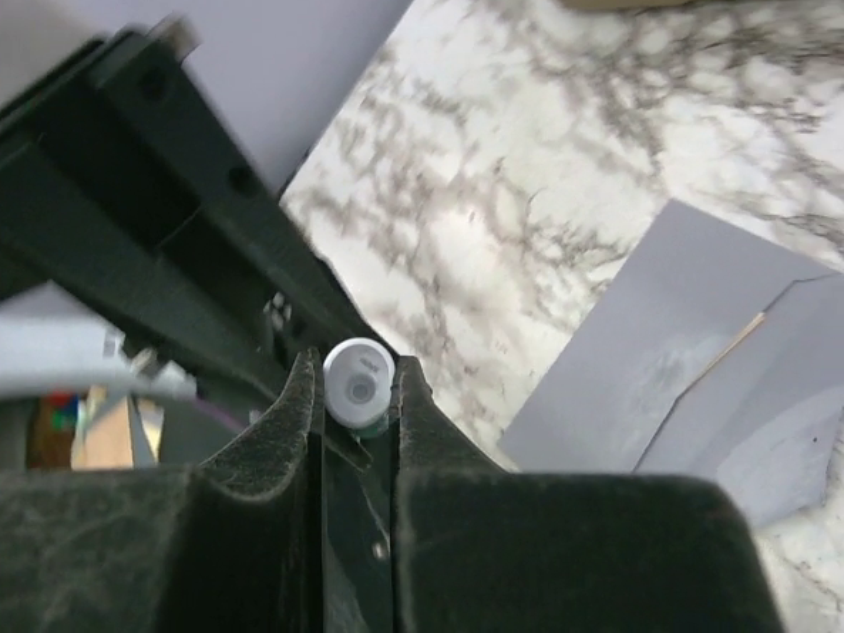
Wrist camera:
Am I to the right of the envelope located at 699,370, meaning I should slide left? Answer in JSON.

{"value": false}

